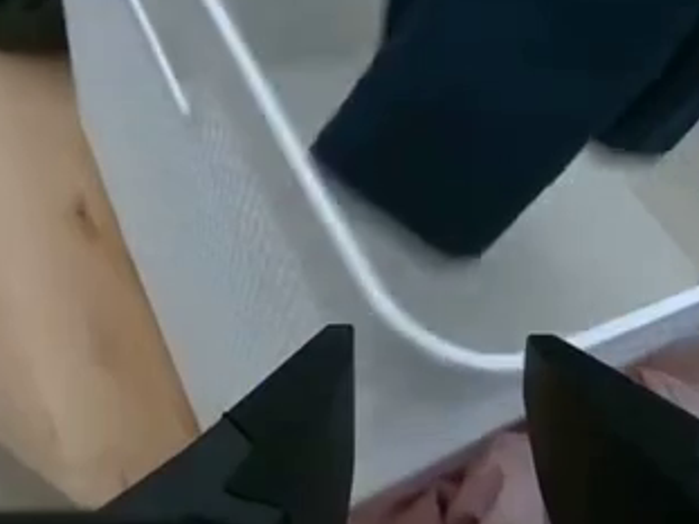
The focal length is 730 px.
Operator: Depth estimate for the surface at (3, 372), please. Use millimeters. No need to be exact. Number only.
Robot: 318
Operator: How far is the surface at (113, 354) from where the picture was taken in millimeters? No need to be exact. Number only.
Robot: 335
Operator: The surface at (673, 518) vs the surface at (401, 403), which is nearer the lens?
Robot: surface at (673, 518)
